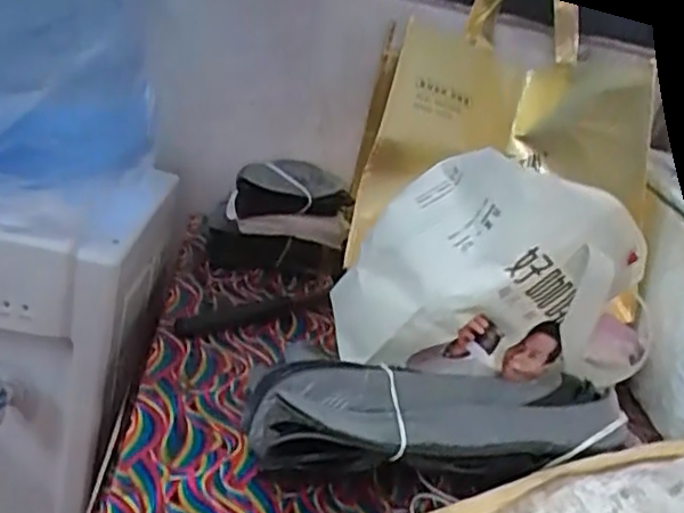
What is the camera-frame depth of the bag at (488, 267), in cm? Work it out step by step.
Edge pixels: (345, 273), (644, 271)
Actual size across the line of sight: about 26.1 cm
Size in pixels = sqrt((644 - 345)^2 + (273 - 271)^2) = 299 px
Focal length: about 730 px
Depth = focal length * actual size / size in pixels = 730 * 26.1 / 299 = 63.7 cm
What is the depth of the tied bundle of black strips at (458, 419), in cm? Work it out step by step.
Edge pixels: (243, 414), (628, 431)
Actual size across the line of sight: about 29.7 cm
Size in pixels = sqrt((628 - 243)^2 + (431 - 414)^2) = 385 px
Depth = focal length * actual size / size in pixels = 730 * 29.7 / 385 = 56.3 cm
